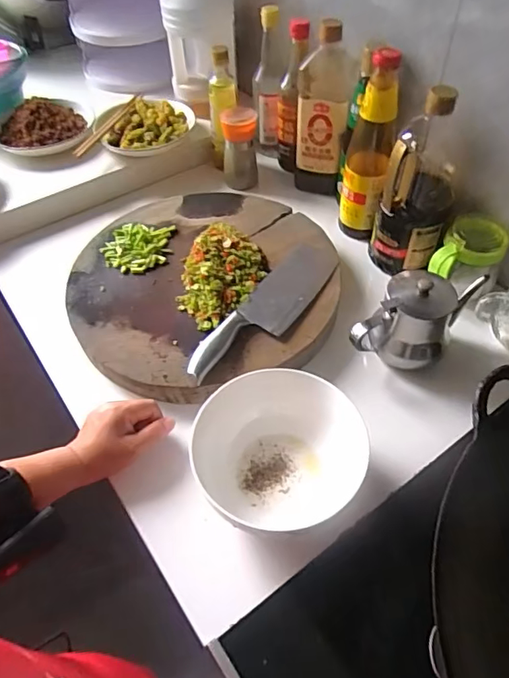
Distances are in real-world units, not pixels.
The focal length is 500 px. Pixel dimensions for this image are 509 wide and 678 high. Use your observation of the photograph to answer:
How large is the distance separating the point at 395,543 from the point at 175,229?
0.561 m

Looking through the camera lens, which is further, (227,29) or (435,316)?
(227,29)

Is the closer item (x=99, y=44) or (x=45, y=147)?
(x=45, y=147)

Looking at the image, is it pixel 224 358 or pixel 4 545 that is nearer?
pixel 4 545

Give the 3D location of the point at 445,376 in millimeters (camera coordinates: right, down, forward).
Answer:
(256, 50, 672)

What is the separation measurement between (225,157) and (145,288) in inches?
14.65

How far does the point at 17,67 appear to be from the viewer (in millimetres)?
922

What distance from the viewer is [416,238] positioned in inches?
27.39

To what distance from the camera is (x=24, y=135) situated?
0.866 meters

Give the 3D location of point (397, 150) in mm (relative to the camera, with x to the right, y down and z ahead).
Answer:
(185, -245, 647)

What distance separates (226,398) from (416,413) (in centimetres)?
22.8

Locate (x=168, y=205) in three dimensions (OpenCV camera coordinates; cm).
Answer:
(-14.0, -22.0, 82.4)

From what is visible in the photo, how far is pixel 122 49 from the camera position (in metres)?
1.023

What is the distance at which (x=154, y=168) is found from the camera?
2.940 feet

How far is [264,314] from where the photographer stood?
0.653 m

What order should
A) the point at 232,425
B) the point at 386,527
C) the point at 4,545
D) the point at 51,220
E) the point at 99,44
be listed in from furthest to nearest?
the point at 99,44 → the point at 51,220 → the point at 386,527 → the point at 232,425 → the point at 4,545

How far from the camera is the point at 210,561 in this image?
0.513m

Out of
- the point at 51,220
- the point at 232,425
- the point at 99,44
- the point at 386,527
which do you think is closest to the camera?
the point at 232,425

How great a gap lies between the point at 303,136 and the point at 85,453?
1.972 feet

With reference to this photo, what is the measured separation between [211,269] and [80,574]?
97.8 centimetres

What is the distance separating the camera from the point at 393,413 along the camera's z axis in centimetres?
60.3

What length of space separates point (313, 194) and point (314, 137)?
0.109 m

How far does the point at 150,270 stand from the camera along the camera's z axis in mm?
725
